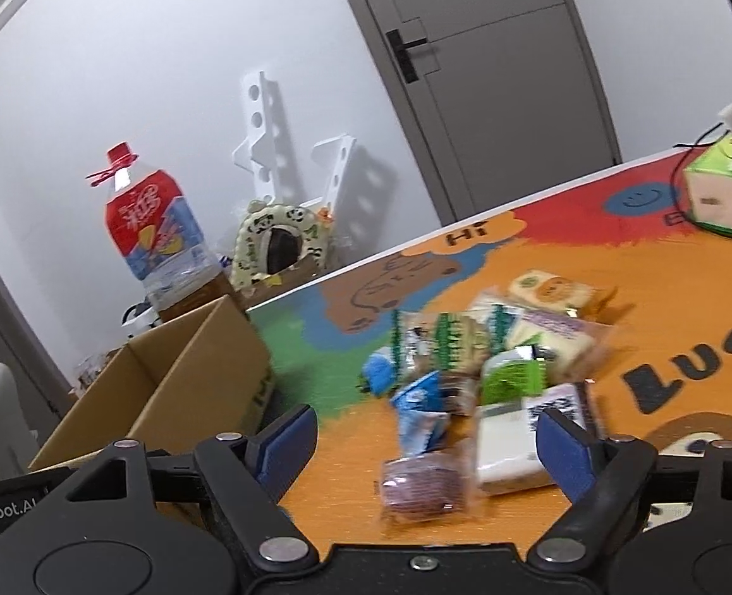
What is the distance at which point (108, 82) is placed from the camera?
1.800m

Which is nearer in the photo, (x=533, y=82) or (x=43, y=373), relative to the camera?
(x=533, y=82)

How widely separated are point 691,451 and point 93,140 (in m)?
2.448

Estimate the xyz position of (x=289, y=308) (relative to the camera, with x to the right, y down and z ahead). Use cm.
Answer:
(-10.0, 1.5, 61.4)

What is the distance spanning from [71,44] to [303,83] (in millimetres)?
1239

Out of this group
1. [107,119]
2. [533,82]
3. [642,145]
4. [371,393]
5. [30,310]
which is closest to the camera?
[371,393]

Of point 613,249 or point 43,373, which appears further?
point 43,373

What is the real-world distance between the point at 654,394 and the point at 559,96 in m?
1.845

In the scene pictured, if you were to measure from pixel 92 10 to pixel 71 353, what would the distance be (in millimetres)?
1935

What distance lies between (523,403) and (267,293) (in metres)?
1.671

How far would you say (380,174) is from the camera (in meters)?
1.945

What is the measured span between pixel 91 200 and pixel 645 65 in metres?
2.465

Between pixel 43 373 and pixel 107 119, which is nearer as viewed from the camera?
pixel 107 119

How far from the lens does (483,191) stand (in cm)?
194.2

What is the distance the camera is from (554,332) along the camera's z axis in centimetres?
28.4

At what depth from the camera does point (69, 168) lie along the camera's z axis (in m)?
1.995

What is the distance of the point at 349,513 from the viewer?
0.887 feet

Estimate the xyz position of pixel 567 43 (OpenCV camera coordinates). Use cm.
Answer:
(79.8, -105.5, 161.6)

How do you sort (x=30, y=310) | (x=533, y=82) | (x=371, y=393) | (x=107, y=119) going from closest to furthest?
(x=371, y=393) < (x=533, y=82) < (x=107, y=119) < (x=30, y=310)

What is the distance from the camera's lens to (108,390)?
1.353ft

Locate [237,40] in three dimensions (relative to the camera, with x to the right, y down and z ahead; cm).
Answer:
(-56.2, -106.4, 171.7)

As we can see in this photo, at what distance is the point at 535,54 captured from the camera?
5.425 feet

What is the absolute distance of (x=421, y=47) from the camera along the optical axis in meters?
1.692
